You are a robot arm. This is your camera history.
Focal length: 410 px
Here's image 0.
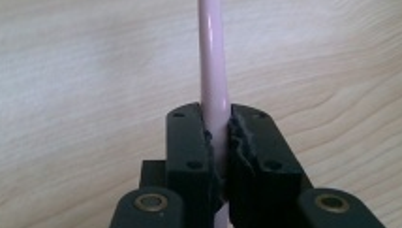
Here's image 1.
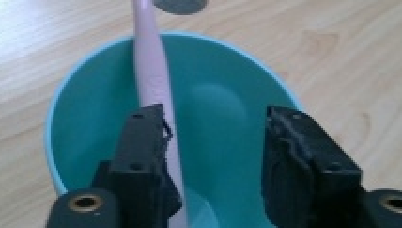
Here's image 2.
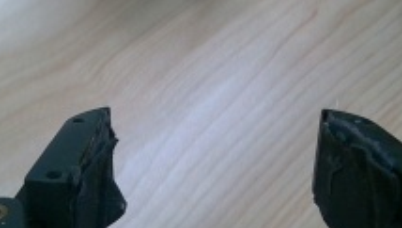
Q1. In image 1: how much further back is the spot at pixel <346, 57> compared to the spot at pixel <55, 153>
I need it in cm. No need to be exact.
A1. 20 cm

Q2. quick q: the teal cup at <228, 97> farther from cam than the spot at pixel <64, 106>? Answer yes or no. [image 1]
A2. Yes

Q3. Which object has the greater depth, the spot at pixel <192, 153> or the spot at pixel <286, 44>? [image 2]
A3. The spot at pixel <286, 44>

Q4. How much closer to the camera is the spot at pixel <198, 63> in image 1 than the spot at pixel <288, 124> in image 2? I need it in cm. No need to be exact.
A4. 5 cm

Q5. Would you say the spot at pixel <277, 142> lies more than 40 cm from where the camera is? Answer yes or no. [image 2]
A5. No

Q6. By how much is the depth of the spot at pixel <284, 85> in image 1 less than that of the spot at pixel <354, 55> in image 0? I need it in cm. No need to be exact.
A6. 7 cm

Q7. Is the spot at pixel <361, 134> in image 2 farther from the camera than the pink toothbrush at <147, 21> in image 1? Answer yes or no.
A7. No

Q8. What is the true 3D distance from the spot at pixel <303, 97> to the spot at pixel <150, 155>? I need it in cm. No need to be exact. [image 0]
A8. 8 cm

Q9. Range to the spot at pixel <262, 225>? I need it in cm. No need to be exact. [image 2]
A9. 19 cm

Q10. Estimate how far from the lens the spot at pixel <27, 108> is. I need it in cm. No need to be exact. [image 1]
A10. 24 cm

